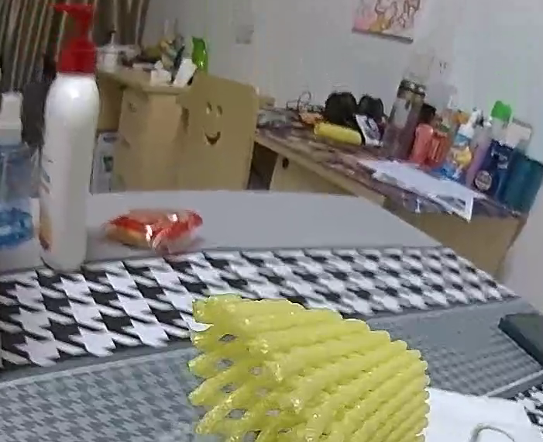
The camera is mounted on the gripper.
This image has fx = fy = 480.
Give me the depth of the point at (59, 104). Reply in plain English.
It's roughly 31 centimetres from the lens.

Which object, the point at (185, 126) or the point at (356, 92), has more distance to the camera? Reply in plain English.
The point at (356, 92) is further away.

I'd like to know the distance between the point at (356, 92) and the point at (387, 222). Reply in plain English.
Around 115 centimetres, point to point.

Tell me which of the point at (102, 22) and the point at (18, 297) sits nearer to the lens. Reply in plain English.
The point at (18, 297) is the nearer one.

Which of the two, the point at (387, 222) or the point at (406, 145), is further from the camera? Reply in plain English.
Looks like the point at (406, 145).

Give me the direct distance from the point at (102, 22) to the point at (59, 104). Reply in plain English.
Straight line: 363 centimetres.

